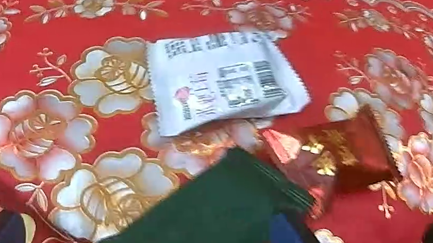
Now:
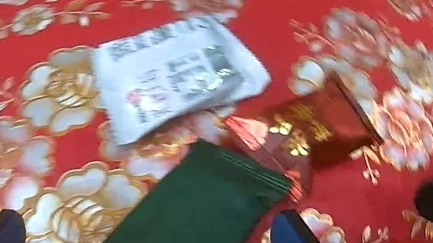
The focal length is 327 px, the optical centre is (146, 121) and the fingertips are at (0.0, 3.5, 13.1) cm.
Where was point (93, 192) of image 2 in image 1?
[128, 175]
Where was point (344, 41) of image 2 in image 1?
[381, 79]
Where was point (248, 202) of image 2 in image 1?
[270, 212]
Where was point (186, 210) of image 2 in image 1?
[215, 206]
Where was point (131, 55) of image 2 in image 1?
[185, 55]
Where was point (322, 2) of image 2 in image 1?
[367, 39]
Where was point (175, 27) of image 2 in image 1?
[230, 37]
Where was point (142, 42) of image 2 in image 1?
[197, 45]
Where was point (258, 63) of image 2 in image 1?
[300, 84]
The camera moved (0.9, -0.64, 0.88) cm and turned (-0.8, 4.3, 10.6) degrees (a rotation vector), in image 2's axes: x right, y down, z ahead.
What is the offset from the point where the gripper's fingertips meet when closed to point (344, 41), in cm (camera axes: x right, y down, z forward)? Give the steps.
Match in image 1: (381, 79)
Lens distortion: too large to triangulate
Depth ≈ 19.4 cm
Right of the camera ≈ 13.9 cm
Down from the camera ≈ -5.7 cm
Offset = (right, down, depth) - fingertips = (13.9, -5.7, 19.4) - (0.0, 3.5, 13.1) = (13.9, -9.2, 6.3) cm
Between the fingers? no
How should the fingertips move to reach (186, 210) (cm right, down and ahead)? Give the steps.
Match in image 1: (215, 206)
Lens distortion: small
With the camera's turn undone = (215, 206) rotated by (0.8, -4.3, -10.6) degrees = (203, 188)
Shift in y = 188 - 210 = -22 px
Pixels from centre = 188 - 121 = 67 px
Depth = (focal length * move down - pixels from centre * move ahead) / shift = (327 * (-0.64) - 67 * 0.88) / (-22) = (-209.28 - 58.96) / (-22) = -268.24 / (-22) = 12.2 cm
Right of the camera = (x - centre x) * depth / focal length = (186 - 146) * 12.2 / 327 = 1.5 cm
Down from the camera = (y - centre y) * depth / focal length = (210 - 121) * 12.2 / 327 = 3.3 cm
Offset = (right, down, depth) - fingertips = (1.5, 3.3, 12.2) - (0.0, 3.5, 13.1) = (1.5, -0.2, -0.9) cm
Between the fingers? yes
